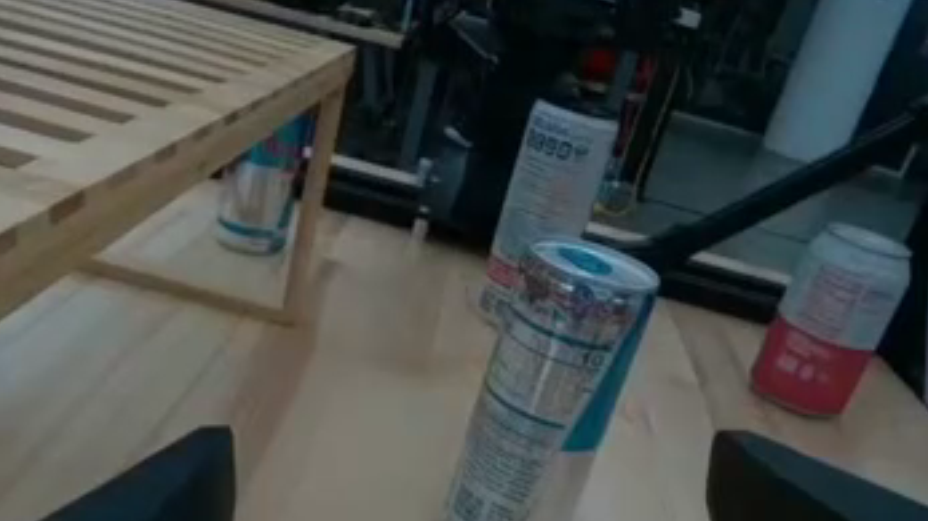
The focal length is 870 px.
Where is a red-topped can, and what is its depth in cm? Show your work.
Location: (838, 305)
Endpoints: (786, 408), (873, 233)
Size in pixels = sqrt((873 - 786)**2 + (408 - 233)**2) = 195 px
Actual size ~ 12.6 cm
Depth = focal length * actual size / size in pixels = 870 * 12.6 / 195 = 56.2 cm
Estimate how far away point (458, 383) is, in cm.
50.7
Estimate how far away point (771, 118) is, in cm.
491.8
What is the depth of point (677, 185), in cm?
472.1
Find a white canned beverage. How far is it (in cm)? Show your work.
Location: (552, 185)
Endpoints: (502, 206), (582, 229)
Size in pixels = sqrt((582 - 502)**2 + (229 - 206)**2) = 83 px
Actual size ~ 5.4 cm
Depth = focal length * actual size / size in pixels = 870 * 5.4 / 83 = 56.6 cm
